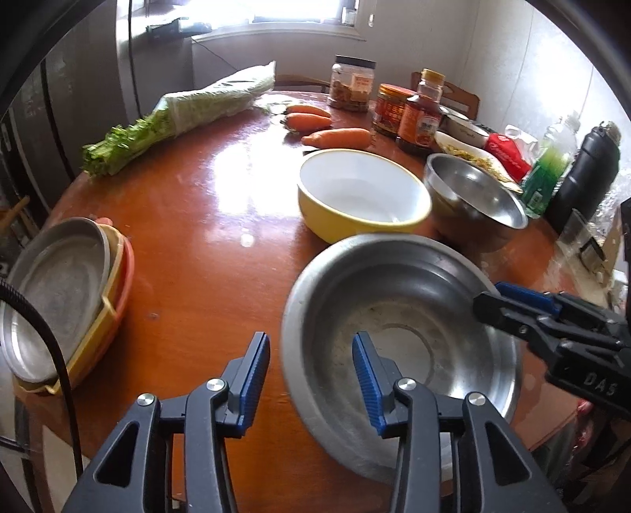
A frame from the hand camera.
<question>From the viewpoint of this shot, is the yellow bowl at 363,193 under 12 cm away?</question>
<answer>no</answer>
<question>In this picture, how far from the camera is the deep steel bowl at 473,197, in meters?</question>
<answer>0.211 m</answer>
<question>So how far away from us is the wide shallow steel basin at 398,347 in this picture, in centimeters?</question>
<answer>14.4 cm</answer>
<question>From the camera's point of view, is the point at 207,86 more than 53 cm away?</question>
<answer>yes</answer>
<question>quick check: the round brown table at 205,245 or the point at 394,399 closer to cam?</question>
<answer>the point at 394,399</answer>
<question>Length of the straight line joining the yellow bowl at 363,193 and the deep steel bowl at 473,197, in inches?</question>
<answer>5.0 in</answer>
